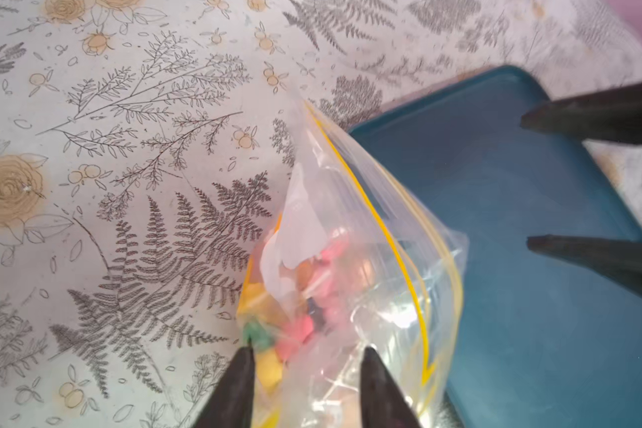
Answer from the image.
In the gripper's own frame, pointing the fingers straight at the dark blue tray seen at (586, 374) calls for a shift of 0.21 m to the right and 0.16 m down.
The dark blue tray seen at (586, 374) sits 0.28 m from the gripper's fingertips.
